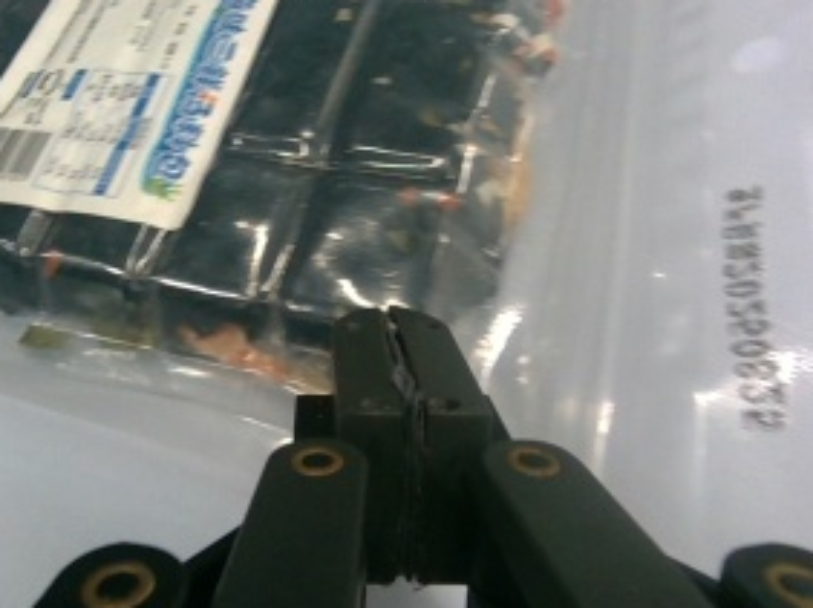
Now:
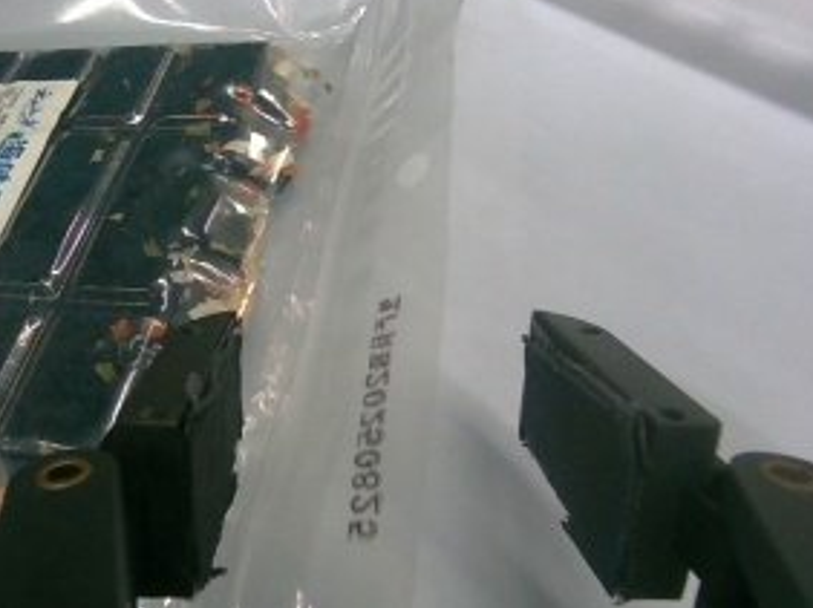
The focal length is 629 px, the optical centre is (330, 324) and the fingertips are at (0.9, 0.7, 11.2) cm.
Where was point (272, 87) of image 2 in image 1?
out of view
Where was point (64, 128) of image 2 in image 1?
out of view
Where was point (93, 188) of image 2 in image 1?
[345, 49]
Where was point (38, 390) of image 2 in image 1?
[321, 253]
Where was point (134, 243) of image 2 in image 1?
[408, 110]
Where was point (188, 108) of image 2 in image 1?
out of view
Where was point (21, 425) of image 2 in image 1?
[307, 286]
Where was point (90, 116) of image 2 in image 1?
out of view
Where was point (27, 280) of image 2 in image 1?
[284, 139]
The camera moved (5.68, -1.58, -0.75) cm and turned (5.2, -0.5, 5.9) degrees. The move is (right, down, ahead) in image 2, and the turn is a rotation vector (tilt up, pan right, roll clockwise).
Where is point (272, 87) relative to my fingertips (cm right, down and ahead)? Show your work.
Match in image 1: out of view, so can't triangulate
Depth: about 16.7 cm
Right of the camera = (x - centre x) * depth / focal length = (272 - 330) * 16.7 / 629 = -1.5 cm
Down from the camera = (y - centre y) * depth / focal length = (87 - 324) * 16.7 / 629 = -6.3 cm
From the fingertips = (right, down, depth) - fingertips = (-1.5, -6.3, 16.7) - (0.9, 0.7, 11.2) = (-2.4, -7.0, 5.5) cm
Would closing now pinch that exact spot? no
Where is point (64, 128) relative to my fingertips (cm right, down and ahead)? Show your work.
Match in image 1: out of view, so can't triangulate
Depth: about 16.6 cm
Right of the camera = (x - centre x) * depth / focal length = (64 - 330) * 16.6 / 629 = -7.0 cm
Down from the camera = (y - centre y) * depth / focal length = (128 - 324) * 16.6 / 629 = -5.2 cm
From the fingertips = (right, down, depth) - fingertips = (-7.0, -5.2, 16.6) - (0.9, 0.7, 11.2) = (-7.9, -5.9, 5.4) cm
Would closing now pinch that exact spot? no
